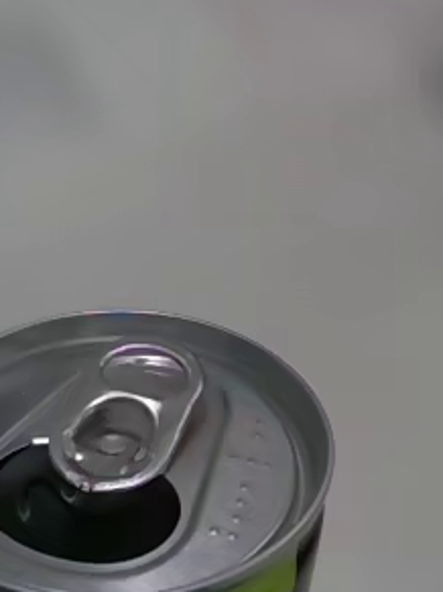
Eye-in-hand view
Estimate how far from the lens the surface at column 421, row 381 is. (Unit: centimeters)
roughly 31.0 cm
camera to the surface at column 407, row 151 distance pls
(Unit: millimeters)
roughly 423 mm
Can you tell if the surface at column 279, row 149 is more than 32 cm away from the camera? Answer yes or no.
yes
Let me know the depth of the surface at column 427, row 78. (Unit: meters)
roughly 0.477 m
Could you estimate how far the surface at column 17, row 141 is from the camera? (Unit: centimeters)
roughly 44.5 cm
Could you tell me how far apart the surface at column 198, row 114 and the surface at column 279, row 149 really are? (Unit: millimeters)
roughly 57 mm
